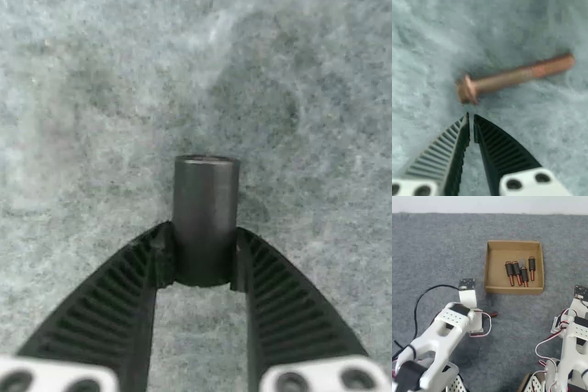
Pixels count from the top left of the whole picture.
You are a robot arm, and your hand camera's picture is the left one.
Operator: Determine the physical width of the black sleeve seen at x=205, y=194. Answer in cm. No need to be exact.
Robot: About 2 centimeters.
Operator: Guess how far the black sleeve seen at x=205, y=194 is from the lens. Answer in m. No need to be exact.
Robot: About 0.11 meters.
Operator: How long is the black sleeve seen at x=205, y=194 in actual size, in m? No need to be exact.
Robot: About 0.04 meters.
